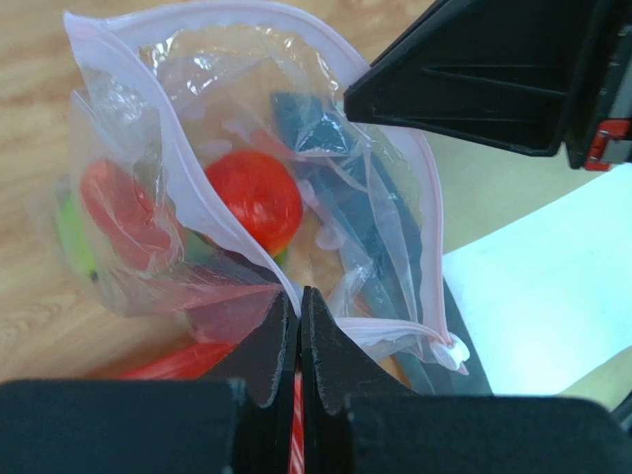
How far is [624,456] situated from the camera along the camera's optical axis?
1.21 inches

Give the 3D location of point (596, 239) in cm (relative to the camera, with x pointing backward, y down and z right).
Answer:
(-36.3, 0.2, 22.4)

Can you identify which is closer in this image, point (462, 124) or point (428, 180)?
point (462, 124)

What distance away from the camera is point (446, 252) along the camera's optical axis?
350 millimetres

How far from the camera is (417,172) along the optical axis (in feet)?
0.63

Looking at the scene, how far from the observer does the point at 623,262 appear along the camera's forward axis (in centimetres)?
36.8

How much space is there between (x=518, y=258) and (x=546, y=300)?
4.0 cm

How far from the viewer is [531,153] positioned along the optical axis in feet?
0.52

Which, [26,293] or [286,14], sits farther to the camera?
[26,293]

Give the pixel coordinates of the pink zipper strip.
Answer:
(192, 171)

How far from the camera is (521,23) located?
0.14m

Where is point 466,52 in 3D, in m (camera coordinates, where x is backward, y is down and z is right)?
(-0.152, -0.062, 0.051)

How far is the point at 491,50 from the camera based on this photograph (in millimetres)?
150

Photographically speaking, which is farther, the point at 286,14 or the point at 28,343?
the point at 28,343

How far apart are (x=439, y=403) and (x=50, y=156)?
45.8cm

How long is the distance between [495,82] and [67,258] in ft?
1.25

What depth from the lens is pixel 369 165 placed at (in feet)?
0.65
